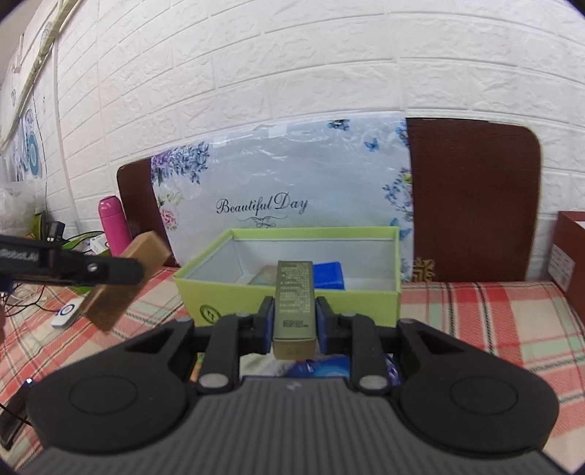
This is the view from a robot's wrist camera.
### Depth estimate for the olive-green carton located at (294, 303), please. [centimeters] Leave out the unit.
13.0

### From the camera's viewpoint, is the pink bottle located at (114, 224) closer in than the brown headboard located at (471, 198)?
No.

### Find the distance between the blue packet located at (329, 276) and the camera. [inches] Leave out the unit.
13.3

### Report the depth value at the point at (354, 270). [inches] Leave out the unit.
16.0

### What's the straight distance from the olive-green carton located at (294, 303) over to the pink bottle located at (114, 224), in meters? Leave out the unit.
0.586

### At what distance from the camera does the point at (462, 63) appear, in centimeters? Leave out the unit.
26.8

